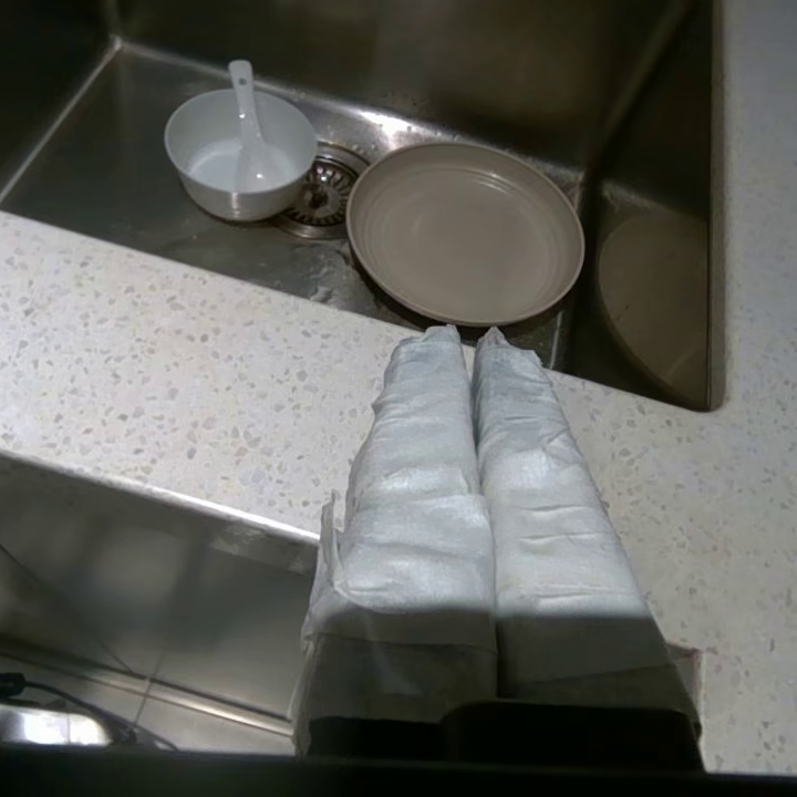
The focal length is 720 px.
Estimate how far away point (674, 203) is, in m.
0.443
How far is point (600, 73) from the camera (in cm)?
59.5
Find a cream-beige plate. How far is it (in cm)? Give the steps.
Position in the image: (463, 223)
Opposite edges: (347, 214), (582, 254)
Apparent size = √((582 − 347)² + (254 − 214)²) = 238 px
True size ≈ 19.7 cm
Distance = focal length × true size / apparent size = 720 × 19.7 / 238 = 59.6 cm
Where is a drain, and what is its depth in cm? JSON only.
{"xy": [316, 217], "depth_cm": 61.1}
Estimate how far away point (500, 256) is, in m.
0.610
